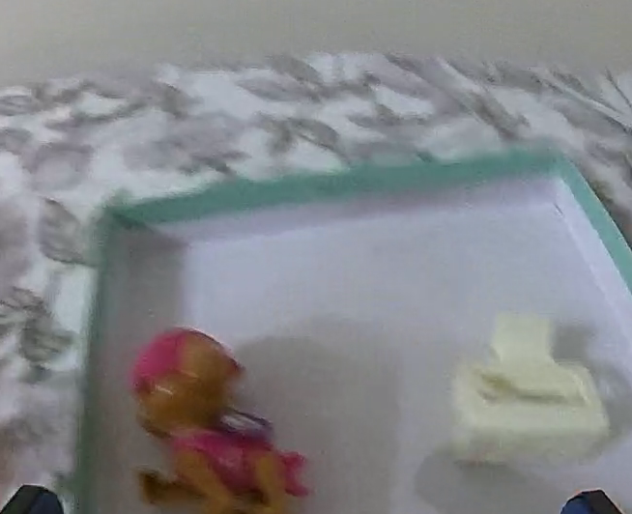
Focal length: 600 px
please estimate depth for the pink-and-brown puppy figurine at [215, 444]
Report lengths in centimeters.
Around 18.7 centimeters.

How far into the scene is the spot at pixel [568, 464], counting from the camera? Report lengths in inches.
It's 7.8 inches away.

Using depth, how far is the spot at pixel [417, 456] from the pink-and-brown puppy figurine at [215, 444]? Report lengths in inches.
2.9 inches or so.

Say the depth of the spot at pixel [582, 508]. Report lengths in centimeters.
Maybe 9.5 centimeters.

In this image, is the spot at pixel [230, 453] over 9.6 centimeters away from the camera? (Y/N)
Y.

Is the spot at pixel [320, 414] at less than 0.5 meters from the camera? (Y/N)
Y.

